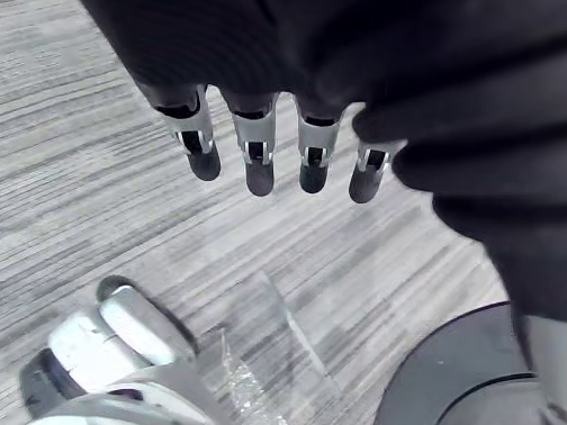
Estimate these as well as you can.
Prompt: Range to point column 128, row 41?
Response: About 9 cm.

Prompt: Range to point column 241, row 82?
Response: About 9 cm.

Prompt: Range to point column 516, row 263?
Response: About 7 cm.

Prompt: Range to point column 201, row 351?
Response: About 56 cm.

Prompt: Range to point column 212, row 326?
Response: About 58 cm.

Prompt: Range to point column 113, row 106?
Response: About 62 cm.

